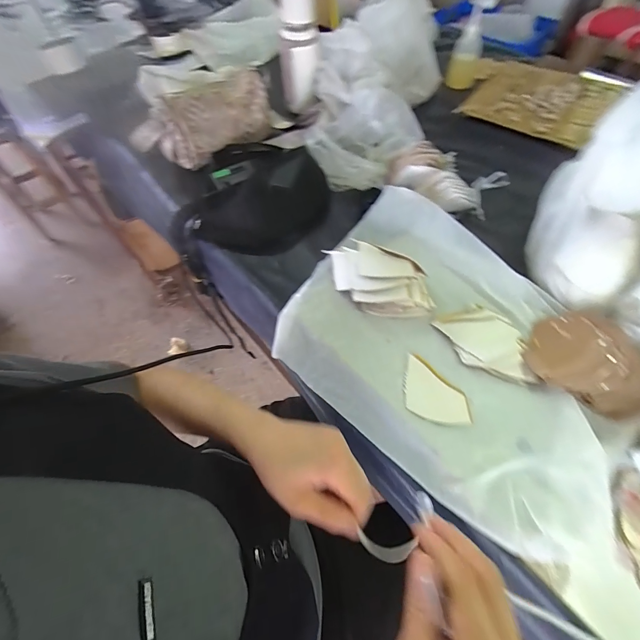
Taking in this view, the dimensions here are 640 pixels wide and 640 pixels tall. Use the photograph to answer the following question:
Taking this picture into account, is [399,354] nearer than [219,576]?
No

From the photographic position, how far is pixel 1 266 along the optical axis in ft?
5.23

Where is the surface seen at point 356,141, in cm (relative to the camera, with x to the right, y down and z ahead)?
(7.8, -37.9, 69.7)

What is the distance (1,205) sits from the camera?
5.228 feet

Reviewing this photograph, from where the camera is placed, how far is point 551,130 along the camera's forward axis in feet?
2.37

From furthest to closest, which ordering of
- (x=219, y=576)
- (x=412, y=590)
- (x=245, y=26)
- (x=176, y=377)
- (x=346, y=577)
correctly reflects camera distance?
1. (x=245, y=26)
2. (x=346, y=577)
3. (x=176, y=377)
4. (x=219, y=576)
5. (x=412, y=590)

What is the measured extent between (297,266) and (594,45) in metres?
2.16

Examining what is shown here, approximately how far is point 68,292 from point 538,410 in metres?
1.86

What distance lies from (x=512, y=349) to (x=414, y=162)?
0.40m

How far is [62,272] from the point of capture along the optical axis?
5.066 ft

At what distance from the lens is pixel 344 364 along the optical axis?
1.420 ft

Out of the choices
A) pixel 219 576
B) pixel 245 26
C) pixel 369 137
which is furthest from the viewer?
pixel 245 26

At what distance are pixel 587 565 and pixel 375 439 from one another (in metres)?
0.23

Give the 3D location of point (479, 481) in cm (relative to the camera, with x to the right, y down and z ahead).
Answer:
(17.3, 17.4, 35.5)

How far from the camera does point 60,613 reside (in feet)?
0.51

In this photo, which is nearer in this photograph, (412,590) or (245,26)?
(412,590)

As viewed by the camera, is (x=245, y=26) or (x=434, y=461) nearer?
(x=434, y=461)

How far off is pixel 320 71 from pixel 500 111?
43.2 centimetres

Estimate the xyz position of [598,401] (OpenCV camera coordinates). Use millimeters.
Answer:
(330, 97, 389)

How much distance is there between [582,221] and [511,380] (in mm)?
244

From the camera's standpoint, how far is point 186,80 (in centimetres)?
72.9

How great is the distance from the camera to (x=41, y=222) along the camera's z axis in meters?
1.67

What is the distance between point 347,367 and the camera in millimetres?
431
